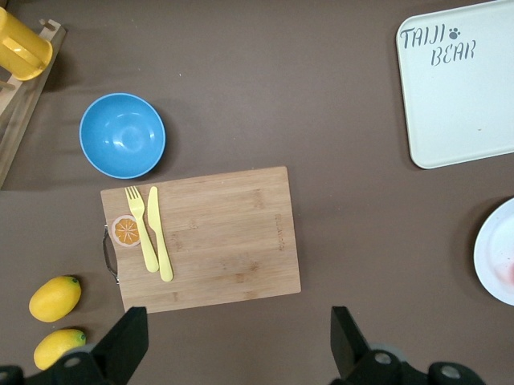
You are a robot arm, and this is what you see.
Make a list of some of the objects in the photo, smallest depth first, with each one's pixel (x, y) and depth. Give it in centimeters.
yellow mug: [23, 53], 43.1 cm
wooden mug rack: [18, 99], 49.2 cm
yellow lemon: [55, 299], 52.1 cm
blue bowl: [122, 135], 53.0 cm
yellow lemon: [58, 342], 53.8 cm
yellow fork: [136, 203], 54.3 cm
yellow knife: [154, 220], 55.0 cm
white tray: [457, 65], 55.3 cm
wooden cutting board: [230, 237], 56.2 cm
white plate: [494, 246], 59.1 cm

